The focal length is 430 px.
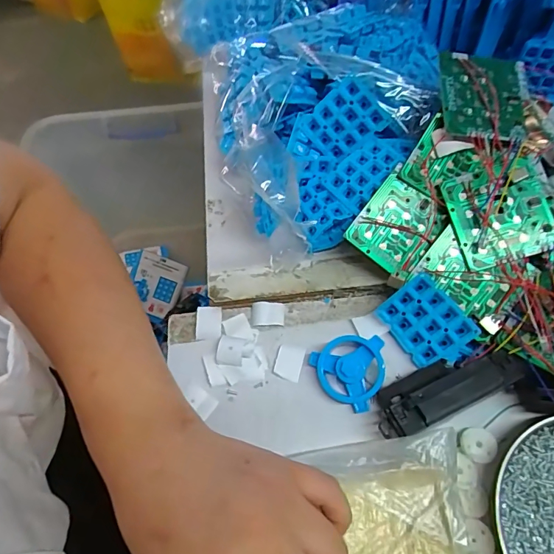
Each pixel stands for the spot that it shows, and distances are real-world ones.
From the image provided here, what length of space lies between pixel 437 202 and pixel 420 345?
0.111m

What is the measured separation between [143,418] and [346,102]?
27.8cm

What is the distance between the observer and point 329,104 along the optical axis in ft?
1.156

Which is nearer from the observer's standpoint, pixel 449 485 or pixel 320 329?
pixel 449 485

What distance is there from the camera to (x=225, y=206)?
0.403 metres

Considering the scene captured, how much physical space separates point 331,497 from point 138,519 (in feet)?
0.326

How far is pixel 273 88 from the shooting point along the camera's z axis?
36.5 centimetres

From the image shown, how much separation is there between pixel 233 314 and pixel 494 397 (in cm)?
20.6

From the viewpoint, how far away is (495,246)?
1.033ft

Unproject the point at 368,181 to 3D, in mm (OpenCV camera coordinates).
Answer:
(73, -76, 343)

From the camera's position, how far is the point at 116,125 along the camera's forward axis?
38.18 inches

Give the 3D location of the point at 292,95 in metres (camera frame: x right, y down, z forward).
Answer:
(0.013, -0.160, 0.379)

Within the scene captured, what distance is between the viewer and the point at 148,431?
0.749 ft

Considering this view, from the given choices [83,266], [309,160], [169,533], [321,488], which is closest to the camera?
[169,533]

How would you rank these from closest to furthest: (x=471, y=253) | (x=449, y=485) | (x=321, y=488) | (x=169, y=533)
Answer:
(x=169, y=533)
(x=321, y=488)
(x=449, y=485)
(x=471, y=253)

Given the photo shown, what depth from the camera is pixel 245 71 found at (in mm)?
393

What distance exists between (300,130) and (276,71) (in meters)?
0.057

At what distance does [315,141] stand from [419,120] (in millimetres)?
87

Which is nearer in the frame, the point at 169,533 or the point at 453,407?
the point at 169,533

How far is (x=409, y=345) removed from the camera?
0.328 metres

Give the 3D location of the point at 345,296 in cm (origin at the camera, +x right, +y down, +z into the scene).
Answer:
(5.8, 1.6, 35.9)

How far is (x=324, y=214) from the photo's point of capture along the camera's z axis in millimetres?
346

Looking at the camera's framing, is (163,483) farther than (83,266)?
No
